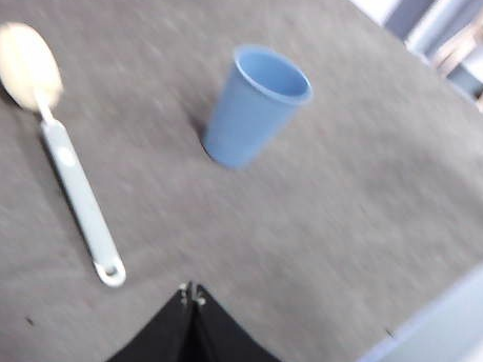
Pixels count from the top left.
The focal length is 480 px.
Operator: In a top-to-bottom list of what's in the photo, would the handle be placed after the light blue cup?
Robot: Yes.
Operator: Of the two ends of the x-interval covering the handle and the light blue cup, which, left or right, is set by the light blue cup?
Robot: Right.
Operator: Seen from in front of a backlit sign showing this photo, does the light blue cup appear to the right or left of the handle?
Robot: Right.
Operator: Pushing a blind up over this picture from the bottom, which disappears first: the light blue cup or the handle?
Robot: The handle.
